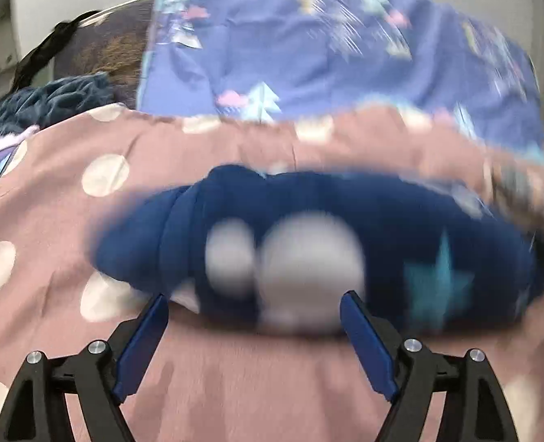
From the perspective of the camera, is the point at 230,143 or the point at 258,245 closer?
the point at 258,245

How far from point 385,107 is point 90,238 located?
451 mm

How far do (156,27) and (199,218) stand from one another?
73.7 centimetres

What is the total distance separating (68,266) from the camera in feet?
0.570

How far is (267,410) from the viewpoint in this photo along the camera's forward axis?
0.099 meters

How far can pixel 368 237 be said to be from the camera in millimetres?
126

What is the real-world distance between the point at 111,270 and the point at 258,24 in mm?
688

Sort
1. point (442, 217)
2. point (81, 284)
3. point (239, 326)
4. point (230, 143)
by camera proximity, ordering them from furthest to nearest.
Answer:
point (230, 143) > point (81, 284) > point (239, 326) > point (442, 217)

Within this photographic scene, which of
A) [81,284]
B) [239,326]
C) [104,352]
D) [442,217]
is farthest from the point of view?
[81,284]

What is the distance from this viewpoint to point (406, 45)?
0.511 m

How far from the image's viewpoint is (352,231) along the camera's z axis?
5.00 inches

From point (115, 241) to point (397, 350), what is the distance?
6.77 inches

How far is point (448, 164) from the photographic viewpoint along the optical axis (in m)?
0.291

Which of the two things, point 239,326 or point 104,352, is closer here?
point 104,352

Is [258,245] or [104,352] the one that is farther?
[258,245]

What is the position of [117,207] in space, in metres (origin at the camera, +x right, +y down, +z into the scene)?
(-0.165, -0.015, 0.234)

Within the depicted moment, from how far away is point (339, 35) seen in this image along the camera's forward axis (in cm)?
52.2

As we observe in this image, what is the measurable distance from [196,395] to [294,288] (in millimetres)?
80

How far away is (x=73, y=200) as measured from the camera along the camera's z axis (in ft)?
0.747

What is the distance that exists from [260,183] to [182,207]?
0.048m

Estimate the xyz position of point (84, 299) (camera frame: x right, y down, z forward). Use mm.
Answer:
(-156, 65, 159)

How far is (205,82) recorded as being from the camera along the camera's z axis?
532mm

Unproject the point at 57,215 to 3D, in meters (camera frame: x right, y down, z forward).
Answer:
(-0.243, -0.009, 0.208)
